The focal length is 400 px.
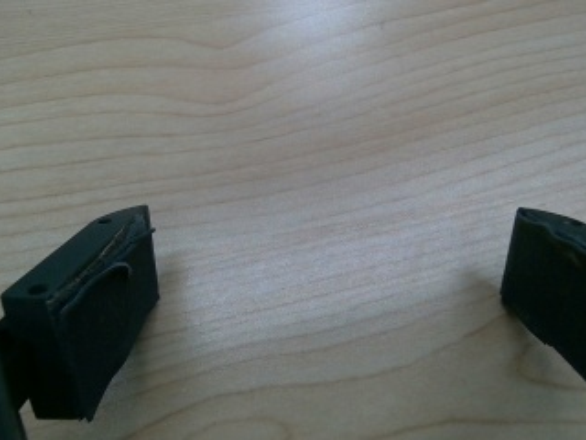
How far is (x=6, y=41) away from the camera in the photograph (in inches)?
5.49

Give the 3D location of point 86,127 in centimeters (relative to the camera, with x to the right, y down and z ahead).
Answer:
(-6.5, -2.9, 12.4)

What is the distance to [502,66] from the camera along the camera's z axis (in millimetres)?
133

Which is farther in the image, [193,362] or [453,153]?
[453,153]

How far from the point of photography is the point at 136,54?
13.6 centimetres

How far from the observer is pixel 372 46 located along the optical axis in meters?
0.137

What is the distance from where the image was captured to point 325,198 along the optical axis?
11.3 centimetres

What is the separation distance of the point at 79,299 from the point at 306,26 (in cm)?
11.9

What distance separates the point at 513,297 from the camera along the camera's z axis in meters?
0.092

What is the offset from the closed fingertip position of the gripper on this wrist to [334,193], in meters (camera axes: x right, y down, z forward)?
(0.003, -0.015, 0.000)

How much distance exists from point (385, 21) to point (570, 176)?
8.0cm

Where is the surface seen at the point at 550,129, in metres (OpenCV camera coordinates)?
(0.079, -0.028, 0.122)

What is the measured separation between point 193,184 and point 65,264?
0.053m

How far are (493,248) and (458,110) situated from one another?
4.6 cm

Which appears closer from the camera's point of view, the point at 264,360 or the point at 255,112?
the point at 264,360

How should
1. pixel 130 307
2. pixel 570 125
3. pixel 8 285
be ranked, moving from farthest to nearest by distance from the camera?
pixel 570 125
pixel 8 285
pixel 130 307

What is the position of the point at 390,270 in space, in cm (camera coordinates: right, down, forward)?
(2.6, 1.3, 10.4)

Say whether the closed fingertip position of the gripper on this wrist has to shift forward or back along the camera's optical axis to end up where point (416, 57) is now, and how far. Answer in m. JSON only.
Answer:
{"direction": "forward", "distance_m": 0.021}

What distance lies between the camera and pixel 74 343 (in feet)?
0.204

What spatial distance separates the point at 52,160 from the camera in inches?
4.68

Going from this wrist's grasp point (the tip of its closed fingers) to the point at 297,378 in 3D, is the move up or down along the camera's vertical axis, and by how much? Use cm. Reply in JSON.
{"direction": "down", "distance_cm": 3.0}

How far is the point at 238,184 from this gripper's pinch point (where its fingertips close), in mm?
30

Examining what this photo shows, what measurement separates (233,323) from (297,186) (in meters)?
0.042

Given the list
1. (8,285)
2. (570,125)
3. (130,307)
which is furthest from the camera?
(570,125)

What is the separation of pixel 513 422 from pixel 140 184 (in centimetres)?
11.3

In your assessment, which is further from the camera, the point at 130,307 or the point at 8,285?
the point at 8,285

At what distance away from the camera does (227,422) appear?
0.294 feet
